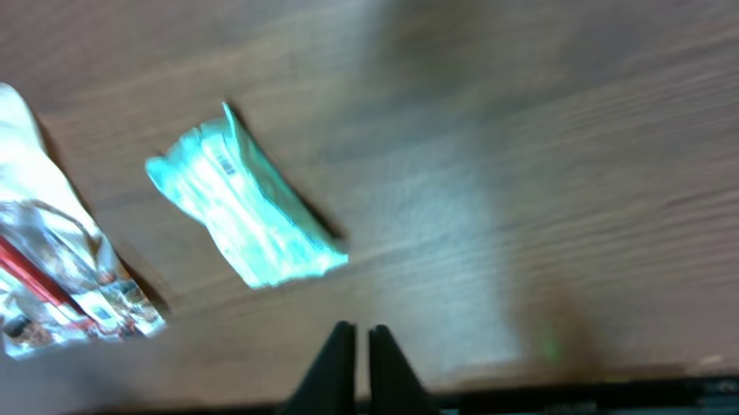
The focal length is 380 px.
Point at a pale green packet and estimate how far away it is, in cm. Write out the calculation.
Pixel: (214, 174)
Edge pixels: (182, 135), (297, 277)
Size in the image = √((297 − 182)² + (277 − 135)²) = 183 px
Physical size ≈ 12.4 cm
Depth = focal length × physical size / size in the image = 380 × 12.4 / 183 = 25.7 cm
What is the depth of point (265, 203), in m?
0.24
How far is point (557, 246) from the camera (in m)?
0.26
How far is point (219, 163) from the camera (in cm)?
23.1
